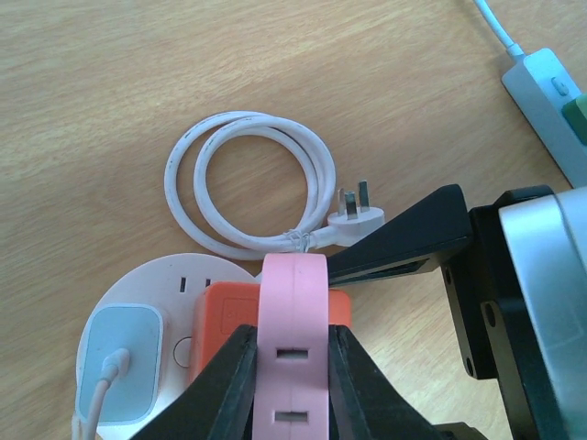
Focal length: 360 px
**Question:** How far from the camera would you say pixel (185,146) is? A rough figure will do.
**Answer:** about 23 centimeters

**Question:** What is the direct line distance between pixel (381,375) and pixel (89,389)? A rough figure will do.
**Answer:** about 11 centimeters

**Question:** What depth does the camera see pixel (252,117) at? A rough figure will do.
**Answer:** about 24 centimeters

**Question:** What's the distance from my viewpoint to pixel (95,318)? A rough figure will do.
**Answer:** about 13 centimeters

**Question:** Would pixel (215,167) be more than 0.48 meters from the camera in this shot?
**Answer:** no

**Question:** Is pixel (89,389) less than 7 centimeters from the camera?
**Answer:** no

